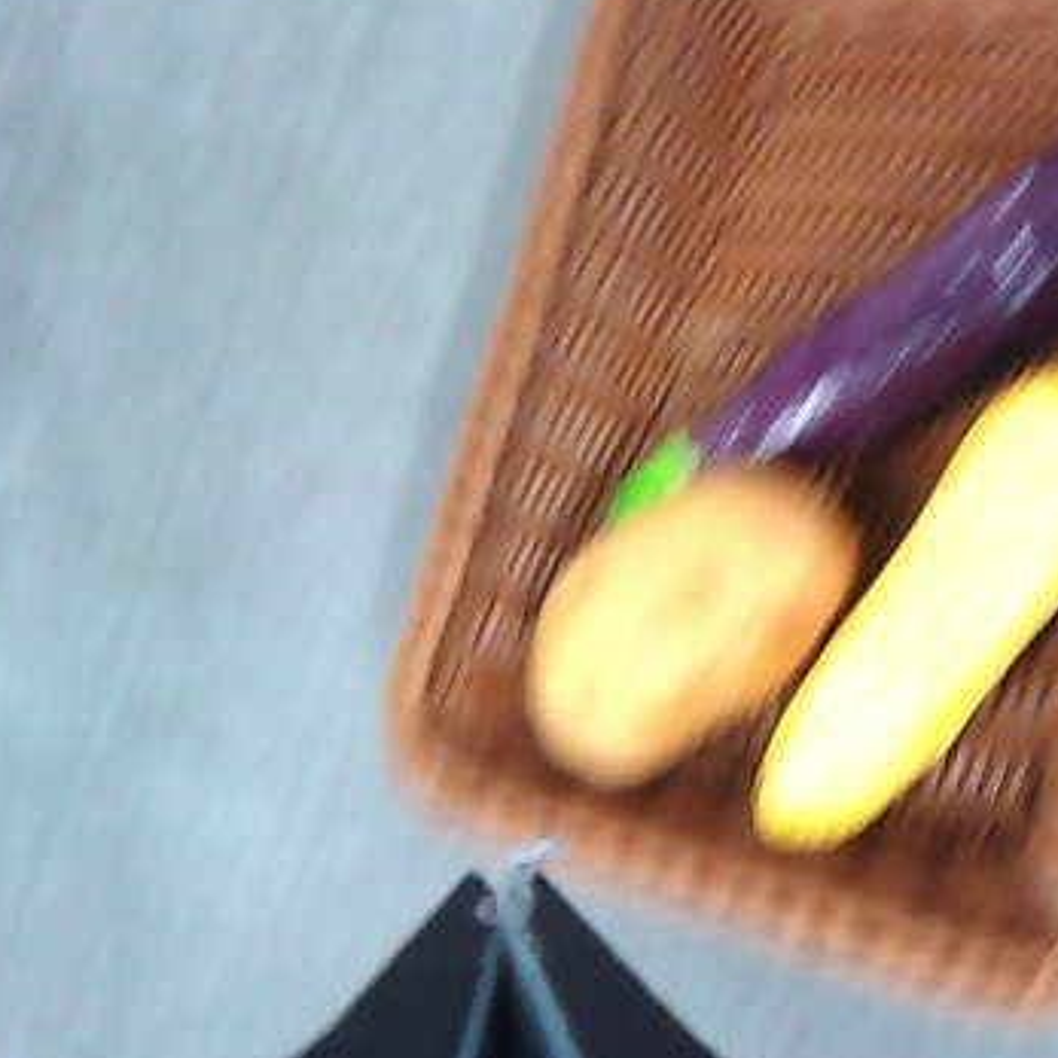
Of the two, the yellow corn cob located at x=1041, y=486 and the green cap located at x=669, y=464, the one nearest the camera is the yellow corn cob.
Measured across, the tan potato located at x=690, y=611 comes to 0.058 m.
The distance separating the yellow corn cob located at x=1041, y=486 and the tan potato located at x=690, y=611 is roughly 0.087 m.
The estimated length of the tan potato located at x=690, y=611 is 0.096 m.
